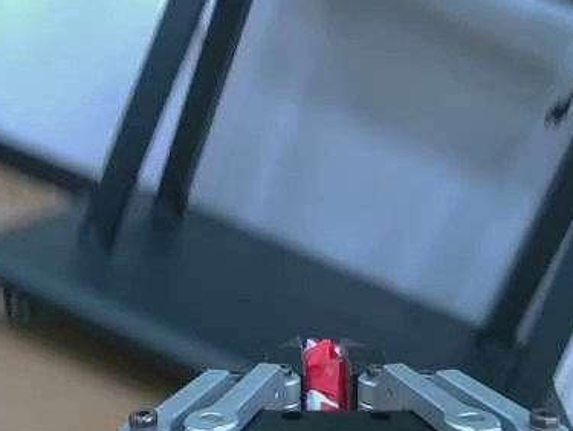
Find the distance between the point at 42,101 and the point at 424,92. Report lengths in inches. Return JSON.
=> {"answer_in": 25.4}
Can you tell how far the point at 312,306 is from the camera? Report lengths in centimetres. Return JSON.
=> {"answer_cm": 79.7}
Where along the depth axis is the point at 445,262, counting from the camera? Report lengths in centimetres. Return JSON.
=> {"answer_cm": 97.2}
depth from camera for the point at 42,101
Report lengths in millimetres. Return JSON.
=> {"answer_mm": 1037}
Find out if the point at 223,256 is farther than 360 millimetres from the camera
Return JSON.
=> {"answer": true}
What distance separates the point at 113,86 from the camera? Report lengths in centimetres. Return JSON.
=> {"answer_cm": 100.8}
